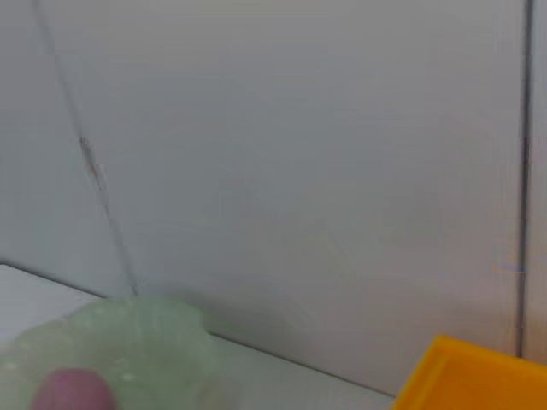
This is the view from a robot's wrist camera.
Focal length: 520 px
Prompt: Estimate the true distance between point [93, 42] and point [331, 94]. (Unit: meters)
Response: Just about 0.224 meters.

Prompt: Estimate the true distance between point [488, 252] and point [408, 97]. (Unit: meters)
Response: Just about 0.110 meters.

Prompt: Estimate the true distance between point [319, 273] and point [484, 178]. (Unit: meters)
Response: Just about 0.159 meters.

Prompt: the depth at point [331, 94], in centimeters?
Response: Around 33.6 centimeters.

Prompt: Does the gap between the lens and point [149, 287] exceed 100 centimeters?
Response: nope

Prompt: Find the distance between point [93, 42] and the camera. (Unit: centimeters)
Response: I'd estimate 43.8 centimeters.

